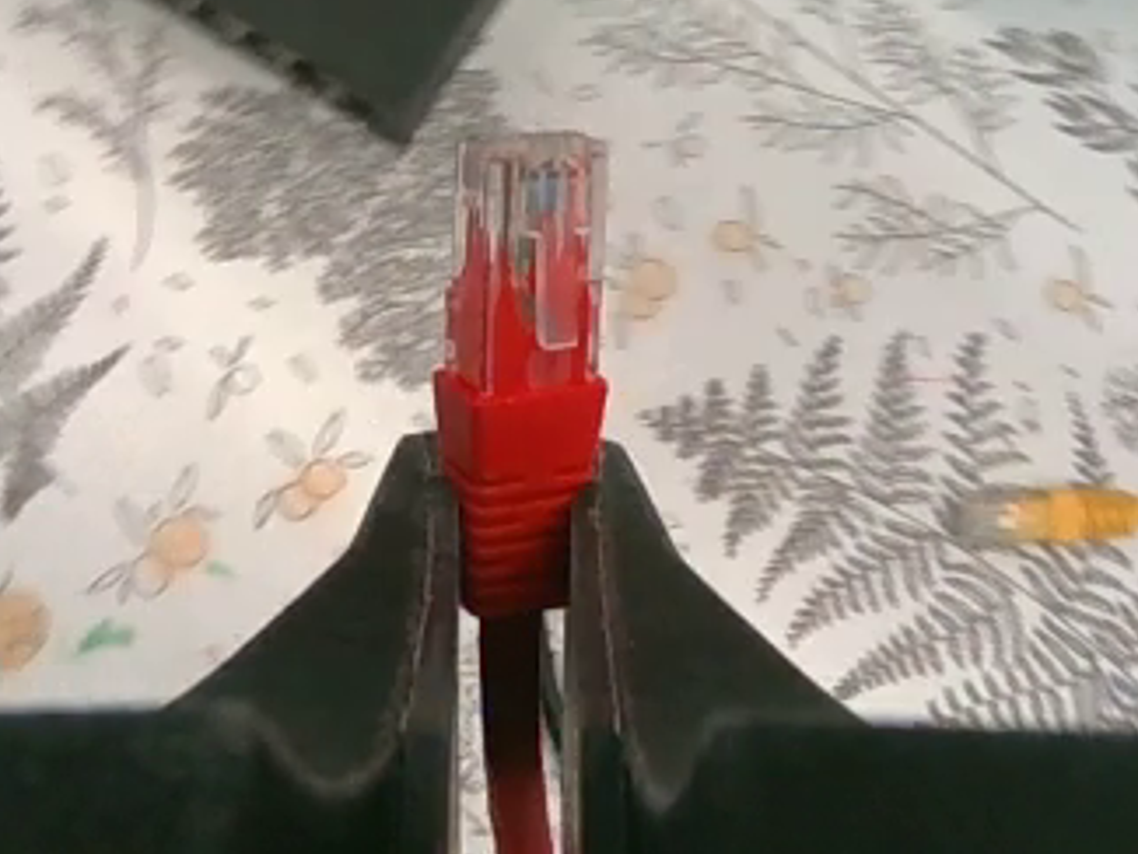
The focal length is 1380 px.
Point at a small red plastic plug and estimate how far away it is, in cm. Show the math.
Position in the image: (516, 383)
Opposite edges: (519, 138), (519, 610)
Apparent size = 610 − 138 = 472 px
Actual size ≈ 4.3 cm
Distance = focal length × actual size ÷ apparent size = 1380 × 4.3 ÷ 472 = 12.6 cm
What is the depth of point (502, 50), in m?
0.362
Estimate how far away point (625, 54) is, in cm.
36.4
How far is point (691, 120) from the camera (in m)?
0.361
